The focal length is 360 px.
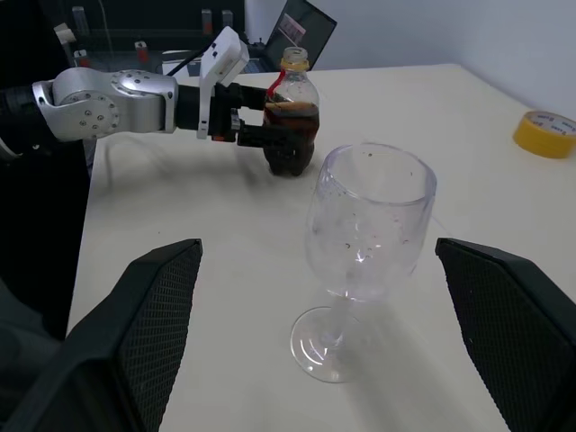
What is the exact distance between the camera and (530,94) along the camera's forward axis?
68.2 centimetres

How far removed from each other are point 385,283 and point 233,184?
0.277m

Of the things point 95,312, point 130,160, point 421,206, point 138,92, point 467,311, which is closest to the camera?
point 95,312

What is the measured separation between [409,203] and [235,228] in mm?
240

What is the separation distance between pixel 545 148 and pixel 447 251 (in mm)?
576

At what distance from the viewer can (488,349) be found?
0.257 feet

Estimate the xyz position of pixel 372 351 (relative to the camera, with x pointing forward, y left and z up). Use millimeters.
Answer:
(290, -72, -111)

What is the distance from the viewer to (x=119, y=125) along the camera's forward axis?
375mm

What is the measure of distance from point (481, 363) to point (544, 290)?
0.024 metres

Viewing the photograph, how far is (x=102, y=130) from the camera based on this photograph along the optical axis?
0.367 meters

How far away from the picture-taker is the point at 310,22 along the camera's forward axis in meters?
0.944

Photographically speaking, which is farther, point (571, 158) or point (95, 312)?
point (571, 158)

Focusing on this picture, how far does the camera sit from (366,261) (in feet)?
0.640

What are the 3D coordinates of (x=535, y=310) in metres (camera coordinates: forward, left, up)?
(0.065, -0.047, -0.017)

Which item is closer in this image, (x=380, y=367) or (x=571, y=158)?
(x=380, y=367)

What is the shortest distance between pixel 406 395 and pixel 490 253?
0.227m

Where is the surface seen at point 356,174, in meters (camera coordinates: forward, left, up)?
(0.218, -0.045, 0.026)

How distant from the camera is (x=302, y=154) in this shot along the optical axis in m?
0.441

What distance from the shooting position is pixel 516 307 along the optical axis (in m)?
0.070

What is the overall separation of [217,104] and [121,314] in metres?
0.358

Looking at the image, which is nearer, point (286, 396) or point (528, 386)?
point (528, 386)

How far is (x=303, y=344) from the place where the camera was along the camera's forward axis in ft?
0.954

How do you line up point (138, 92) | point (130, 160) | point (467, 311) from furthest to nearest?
1. point (130, 160)
2. point (138, 92)
3. point (467, 311)
